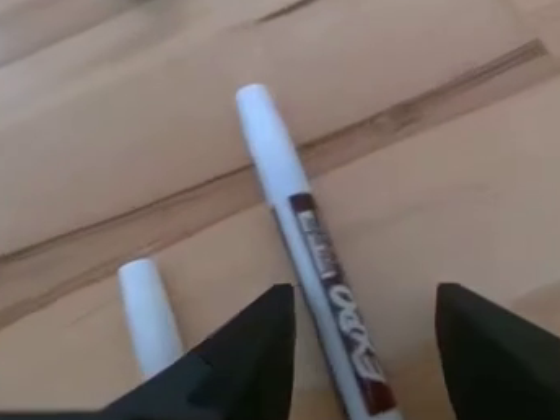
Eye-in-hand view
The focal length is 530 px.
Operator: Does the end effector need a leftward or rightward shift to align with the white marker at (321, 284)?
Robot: left
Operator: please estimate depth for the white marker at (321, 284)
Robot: 113 mm
